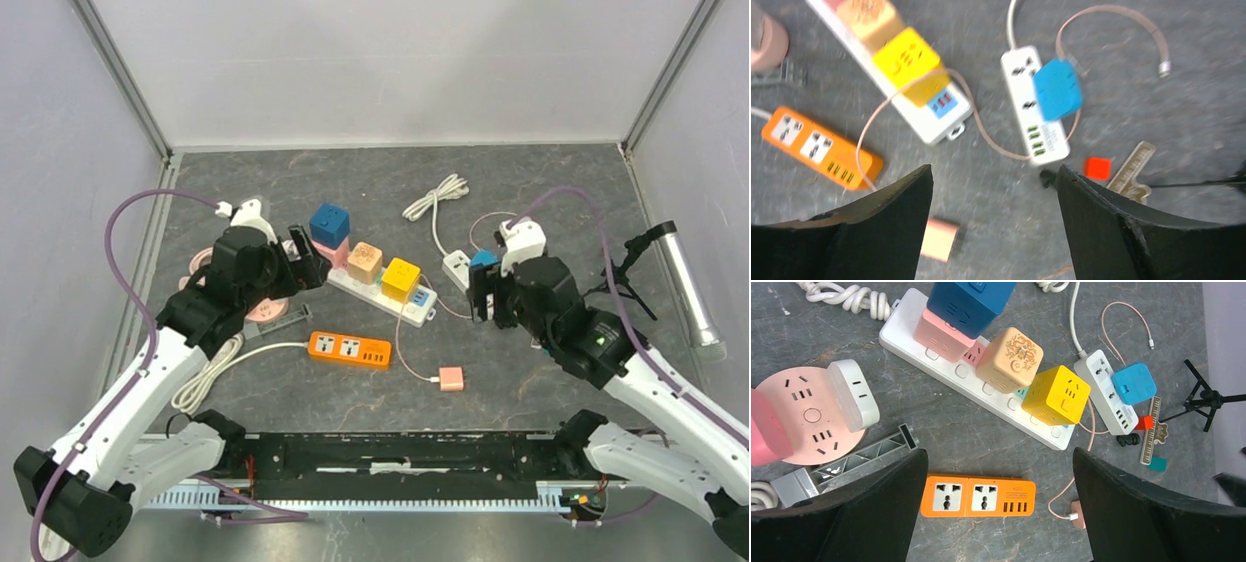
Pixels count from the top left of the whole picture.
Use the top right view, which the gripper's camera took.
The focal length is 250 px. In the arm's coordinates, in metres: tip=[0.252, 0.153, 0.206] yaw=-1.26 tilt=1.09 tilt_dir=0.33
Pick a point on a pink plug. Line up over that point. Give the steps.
Pink plug: at (939, 239)
Spot straight below the gripper: (1000, 182)
Error right in the image ≈ -0.075 m
Error up in the image ≈ -0.069 m
Image right, in the arm's axes = (cos(yaw), sin(yaw)) = (cos(-1.26), sin(-1.26)) = (0.306, -0.952)
Image up, in the arm's axes = (-sin(yaw), cos(yaw)) = (0.952, 0.306)
Move = error right × image right + error up × image up = -0.075 × (0.306, -0.952) + (-0.069) × (0.952, 0.306) = (-0.089, 0.050) m
New position = tip + move = (0.252, 0.153) + (-0.089, 0.050) = (0.163, 0.203) m
Distance to move = √((-0.089)² + 0.050²) = 0.102 m
Lined up to begin with (within 0.02 m)? 0.102 ≥ 0.02, so no
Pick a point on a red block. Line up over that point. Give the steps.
Red block: at (1098, 168)
Spot straight below the gripper: (1000, 182)
Error right in the image ≈ 0.123 m
Error up in the image ≈ 0.016 m
Image right, in the arm's axes = (cos(yaw), sin(yaw)) = (cos(-1.26), sin(-1.26)) = (0.306, -0.952)
Image up, in the arm's axes = (-sin(yaw), cos(yaw)) = (0.952, 0.306)
Move = error right × image right + error up × image up = 0.123 × (0.306, -0.952) + 0.016 × (0.952, 0.306) = (0.053, -0.112) m
New position = tip + move = (0.252, 0.153) + (0.053, -0.112) = (0.305, 0.041) m
Distance to move = √(0.053² + (-0.112)²) = 0.124 m
Lined up to begin with (within 0.02 m)? 0.124 ≥ 0.02, so no
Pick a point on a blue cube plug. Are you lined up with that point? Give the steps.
Blue cube plug: at (1057, 89)
Spot straight below the gripper: (1000, 182)
Error right in the image ≈ 0.066 m
Error up in the image ≈ 0.102 m
Image right, in the arm's axes = (cos(yaw), sin(yaw)) = (cos(-1.26), sin(-1.26)) = (0.306, -0.952)
Image up, in the arm's axes = (-sin(yaw), cos(yaw)) = (0.952, 0.306)
Move = error right × image right + error up × image up = 0.066 × (0.306, -0.952) + 0.102 × (0.952, 0.306) = (0.117, -0.032) m
New position = tip + move = (0.252, 0.153) + (0.117, -0.032) = (0.369, 0.121) m
Distance to move = √(0.117² + (-0.032)²) = 0.121 m
Lined up (within 0.02 m)? 0.121 ≥ 0.02, so no
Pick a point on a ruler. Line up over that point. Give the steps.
Ruler: at (1133, 169)
Spot straight below the gripper: (1000, 182)
Error right in the image ≈ 0.174 m
Error up in the image ≈ 0.016 m
Image right, in the arm's axes = (cos(yaw), sin(yaw)) = (cos(-1.26), sin(-1.26)) = (0.306, -0.952)
Image up, in the arm's axes = (-sin(yaw), cos(yaw)) = (0.952, 0.306)
Move = error right × image right + error up × image up = 0.174 × (0.306, -0.952) + 0.016 × (0.952, 0.306) = (0.068, -0.161) m
New position = tip + move = (0.252, 0.153) + (0.068, -0.161) = (0.320, -0.008) m
Distance to move = √(0.068² + (-0.161)²) = 0.175 m
Lined up to begin with (within 0.02 m)? 0.175 ≥ 0.02, so no
